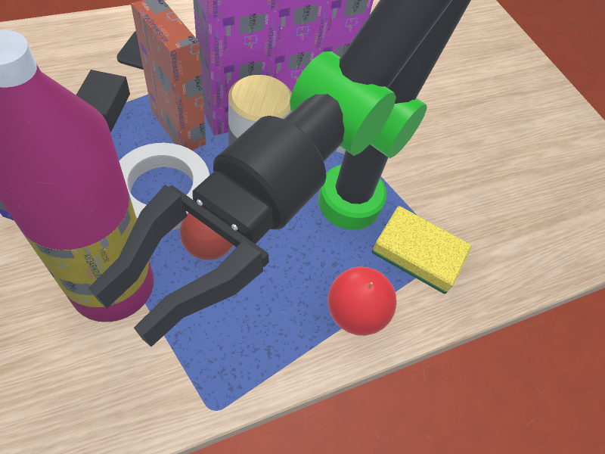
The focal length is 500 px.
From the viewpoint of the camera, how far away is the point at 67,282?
1.456 ft

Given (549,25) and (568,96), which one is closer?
(568,96)

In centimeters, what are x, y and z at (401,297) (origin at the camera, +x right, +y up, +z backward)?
(11.5, -8.1, -57.6)

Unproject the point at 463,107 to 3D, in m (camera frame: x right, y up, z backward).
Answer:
(0.244, 0.181, -0.757)

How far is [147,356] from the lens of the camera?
0.508 meters

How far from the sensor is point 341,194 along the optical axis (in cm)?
59.4

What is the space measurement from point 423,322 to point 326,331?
0.112 metres

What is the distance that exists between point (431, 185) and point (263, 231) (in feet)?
1.210

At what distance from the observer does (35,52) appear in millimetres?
712

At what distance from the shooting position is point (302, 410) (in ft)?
3.553

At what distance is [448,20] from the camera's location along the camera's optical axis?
0.421m

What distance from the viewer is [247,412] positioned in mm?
491

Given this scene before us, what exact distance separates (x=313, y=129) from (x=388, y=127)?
0.111m

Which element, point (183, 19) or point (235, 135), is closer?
point (235, 135)

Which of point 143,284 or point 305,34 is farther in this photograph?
point 305,34

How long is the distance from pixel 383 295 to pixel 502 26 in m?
0.622

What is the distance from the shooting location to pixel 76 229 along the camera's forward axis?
372 mm

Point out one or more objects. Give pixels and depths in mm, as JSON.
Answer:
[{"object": "bottle", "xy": [63, 182], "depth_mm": 329}, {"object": "sponge", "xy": [422, 250], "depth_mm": 582}, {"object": "box", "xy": [171, 72], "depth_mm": 534}]
